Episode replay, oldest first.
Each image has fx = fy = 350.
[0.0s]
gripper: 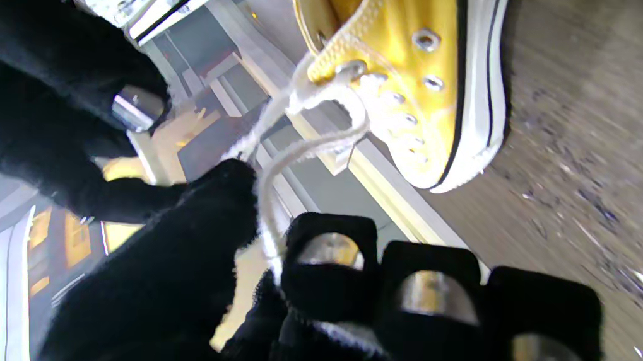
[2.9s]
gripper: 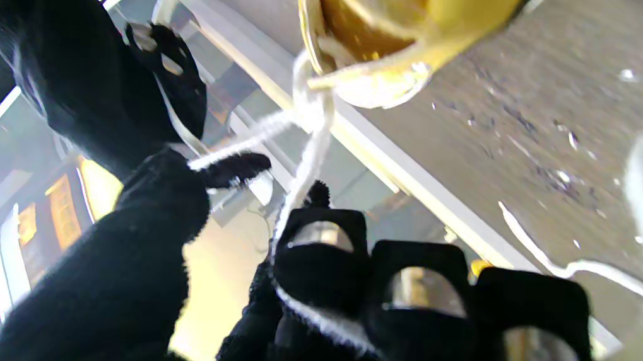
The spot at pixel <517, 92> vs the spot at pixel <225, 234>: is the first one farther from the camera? no
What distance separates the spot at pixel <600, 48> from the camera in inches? around 4 inches
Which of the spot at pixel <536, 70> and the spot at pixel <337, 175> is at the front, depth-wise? the spot at pixel <536, 70>
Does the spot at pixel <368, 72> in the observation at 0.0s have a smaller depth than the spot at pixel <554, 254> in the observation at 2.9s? yes
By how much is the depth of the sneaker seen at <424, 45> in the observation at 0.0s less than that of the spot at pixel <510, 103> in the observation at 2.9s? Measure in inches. 3 inches
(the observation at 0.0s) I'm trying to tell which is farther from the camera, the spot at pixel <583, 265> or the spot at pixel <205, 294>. the spot at pixel <583, 265>
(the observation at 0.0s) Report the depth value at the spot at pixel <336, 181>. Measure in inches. around 22 inches
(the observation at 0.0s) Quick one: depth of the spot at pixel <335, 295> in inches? around 3 inches
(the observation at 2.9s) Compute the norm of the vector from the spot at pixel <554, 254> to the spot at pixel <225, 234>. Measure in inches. around 17 inches
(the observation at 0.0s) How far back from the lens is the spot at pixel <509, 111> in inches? around 7 inches
